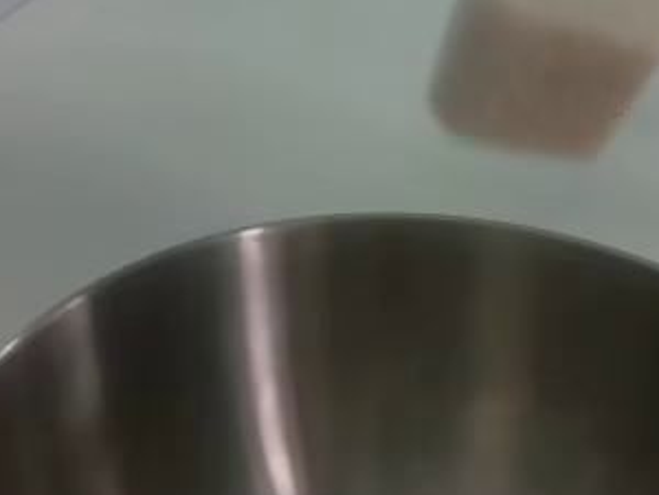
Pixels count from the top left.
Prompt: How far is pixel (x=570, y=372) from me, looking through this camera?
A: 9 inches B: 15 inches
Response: B

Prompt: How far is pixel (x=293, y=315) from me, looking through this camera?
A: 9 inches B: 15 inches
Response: B

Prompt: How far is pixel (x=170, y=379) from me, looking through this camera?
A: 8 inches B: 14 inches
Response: B

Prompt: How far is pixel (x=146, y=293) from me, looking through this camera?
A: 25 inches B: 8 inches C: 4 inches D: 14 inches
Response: D

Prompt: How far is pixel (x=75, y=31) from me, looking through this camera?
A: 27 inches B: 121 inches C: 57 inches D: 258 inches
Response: A

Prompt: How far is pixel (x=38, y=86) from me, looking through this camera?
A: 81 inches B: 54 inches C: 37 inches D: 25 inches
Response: D

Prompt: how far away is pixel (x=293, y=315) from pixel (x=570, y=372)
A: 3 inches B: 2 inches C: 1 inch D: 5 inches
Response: A

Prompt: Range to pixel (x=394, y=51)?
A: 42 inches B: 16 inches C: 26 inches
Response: C

